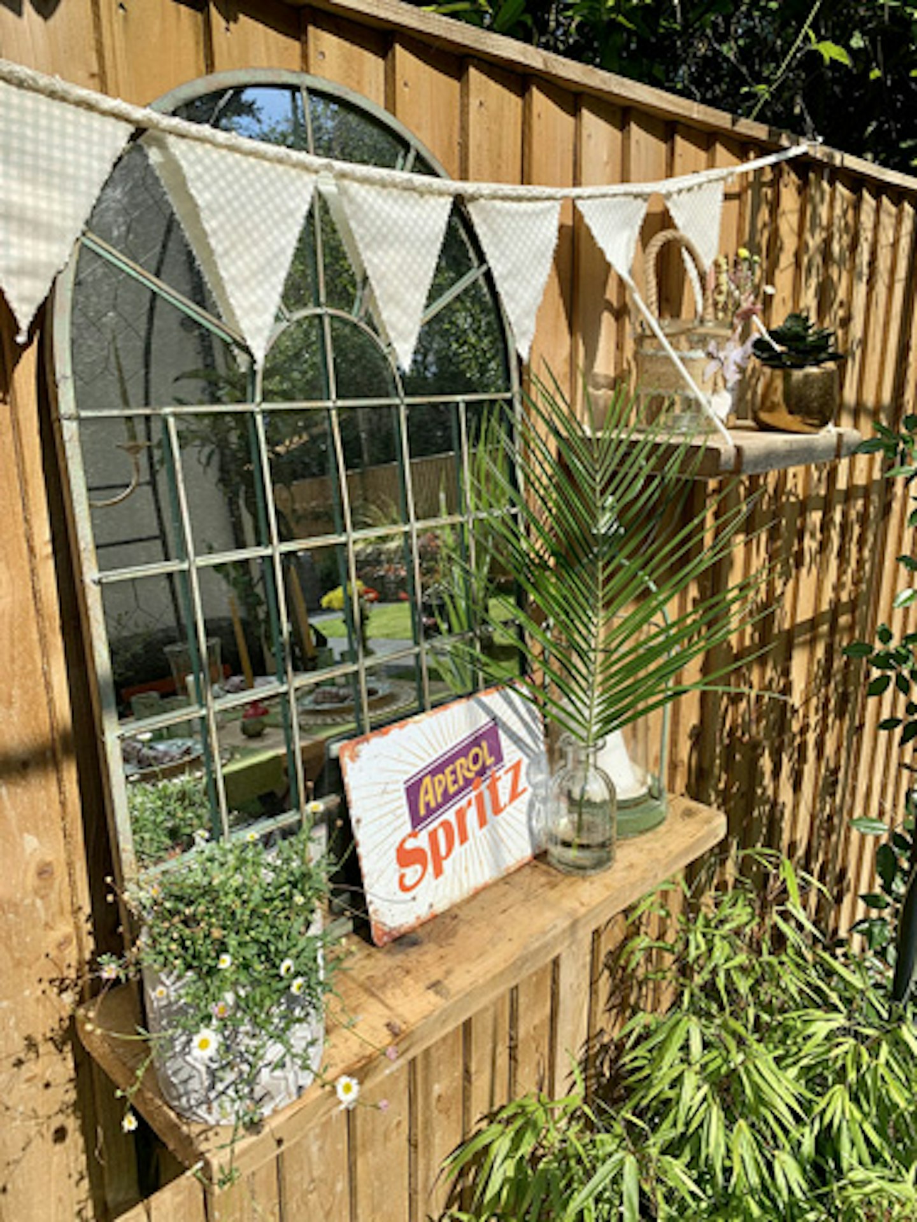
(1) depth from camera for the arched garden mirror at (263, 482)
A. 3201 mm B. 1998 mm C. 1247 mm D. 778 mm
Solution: C. 1247 mm
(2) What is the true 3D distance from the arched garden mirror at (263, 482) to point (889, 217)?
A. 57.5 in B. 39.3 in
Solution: A. 57.5 in
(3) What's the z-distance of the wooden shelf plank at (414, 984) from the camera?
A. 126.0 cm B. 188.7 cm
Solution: A. 126.0 cm
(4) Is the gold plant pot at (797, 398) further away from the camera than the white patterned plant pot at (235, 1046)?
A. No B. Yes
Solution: B. Yes
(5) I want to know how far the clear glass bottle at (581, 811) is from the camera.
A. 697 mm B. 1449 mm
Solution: B. 1449 mm
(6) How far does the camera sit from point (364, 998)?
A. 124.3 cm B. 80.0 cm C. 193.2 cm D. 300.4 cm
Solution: A. 124.3 cm
